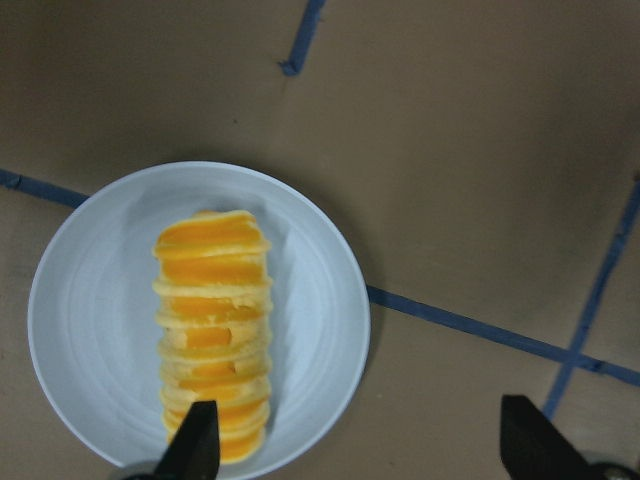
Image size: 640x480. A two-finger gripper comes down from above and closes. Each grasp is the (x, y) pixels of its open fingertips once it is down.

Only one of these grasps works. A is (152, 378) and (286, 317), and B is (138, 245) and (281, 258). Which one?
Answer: A

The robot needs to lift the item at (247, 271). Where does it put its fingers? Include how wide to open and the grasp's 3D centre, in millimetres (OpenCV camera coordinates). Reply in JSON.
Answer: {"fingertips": [[146, 333], [288, 331]], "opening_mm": 85, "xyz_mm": [-66, 58, 281]}

